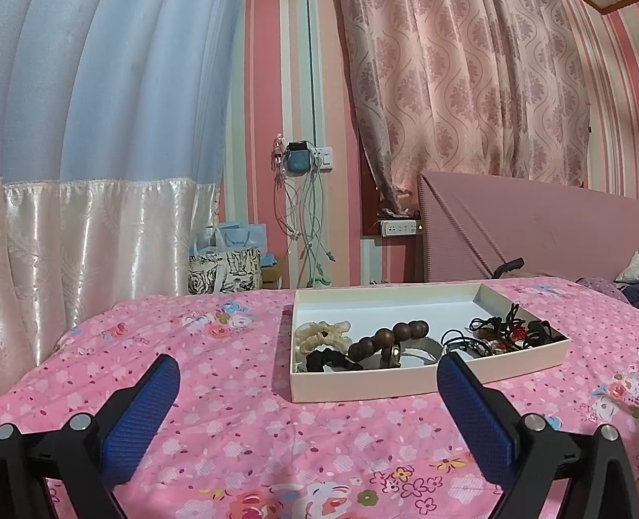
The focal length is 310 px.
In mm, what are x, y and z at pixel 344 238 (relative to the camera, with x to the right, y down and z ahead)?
(100, -84, 1235)

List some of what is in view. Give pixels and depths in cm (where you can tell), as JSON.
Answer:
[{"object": "pink headboard", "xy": [534, 245], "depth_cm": 118.0}, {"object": "cream scrunchie", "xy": [321, 334], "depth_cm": 35.0}, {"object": "brown bead bracelet", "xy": [387, 339]}, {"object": "shallow white box", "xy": [357, 387], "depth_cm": 26.6}]

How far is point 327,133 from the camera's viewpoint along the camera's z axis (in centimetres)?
115.0

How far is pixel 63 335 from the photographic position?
350 mm

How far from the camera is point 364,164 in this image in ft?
3.881

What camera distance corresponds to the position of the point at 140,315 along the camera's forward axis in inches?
17.52

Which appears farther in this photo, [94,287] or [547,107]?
[547,107]

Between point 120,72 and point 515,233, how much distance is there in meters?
1.449

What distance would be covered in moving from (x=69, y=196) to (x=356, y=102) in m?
1.030

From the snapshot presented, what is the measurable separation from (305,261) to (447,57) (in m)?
1.082

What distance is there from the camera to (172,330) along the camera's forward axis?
38.9 cm

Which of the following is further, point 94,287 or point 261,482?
point 94,287

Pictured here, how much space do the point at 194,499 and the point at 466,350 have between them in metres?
0.331

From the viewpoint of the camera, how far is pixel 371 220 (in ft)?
4.035

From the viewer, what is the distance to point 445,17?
39.11 inches

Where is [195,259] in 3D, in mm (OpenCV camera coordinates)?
(-322, -2, 776)

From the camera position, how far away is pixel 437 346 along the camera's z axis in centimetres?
32.1

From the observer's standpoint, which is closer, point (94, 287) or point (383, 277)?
point (94, 287)
